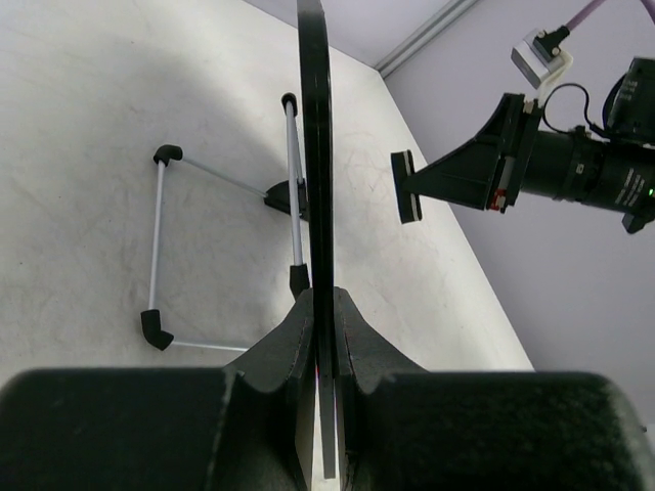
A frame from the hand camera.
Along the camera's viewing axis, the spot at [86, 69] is 295 millimetres out.
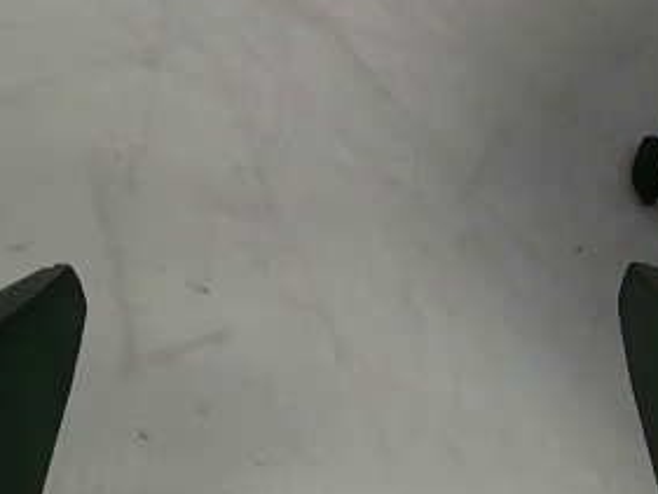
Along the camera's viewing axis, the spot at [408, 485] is 263 millimetres out.
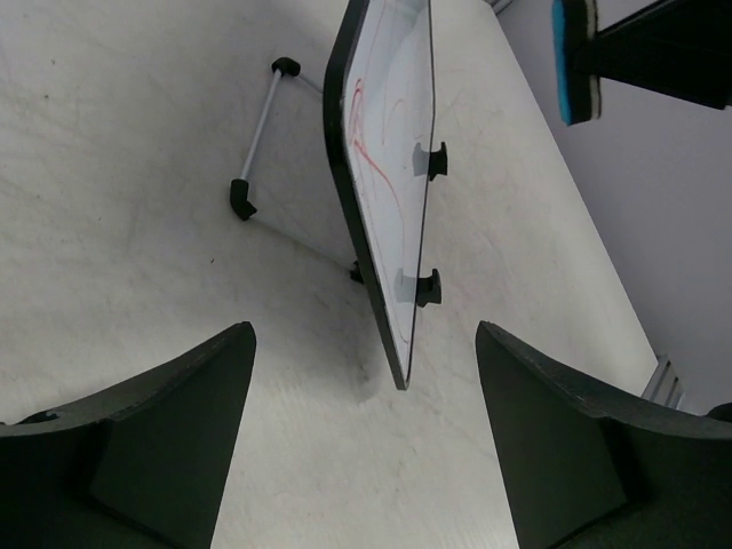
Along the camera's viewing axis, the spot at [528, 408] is 103 millimetres out.
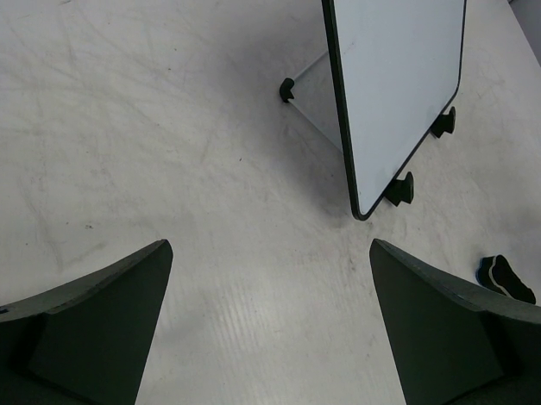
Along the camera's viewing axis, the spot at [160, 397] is 200 millimetres out.
